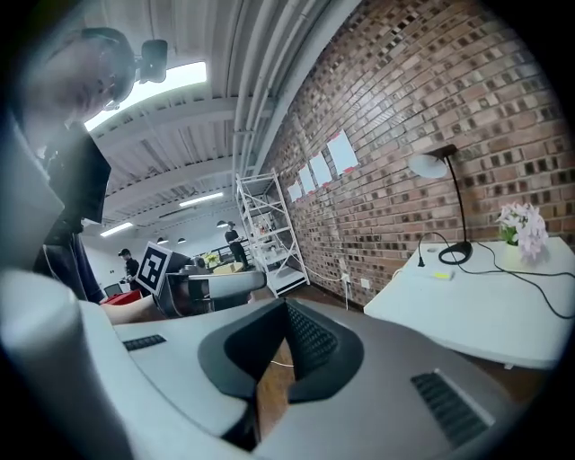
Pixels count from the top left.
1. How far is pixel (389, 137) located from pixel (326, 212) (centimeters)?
About 83.6 cm
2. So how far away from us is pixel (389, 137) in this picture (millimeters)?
About 574 mm
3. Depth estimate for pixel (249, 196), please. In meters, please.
About 1.841 m
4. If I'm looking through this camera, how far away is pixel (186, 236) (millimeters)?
About 3610 mm
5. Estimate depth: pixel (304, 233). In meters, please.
About 1.821 m
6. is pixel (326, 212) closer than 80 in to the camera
Yes
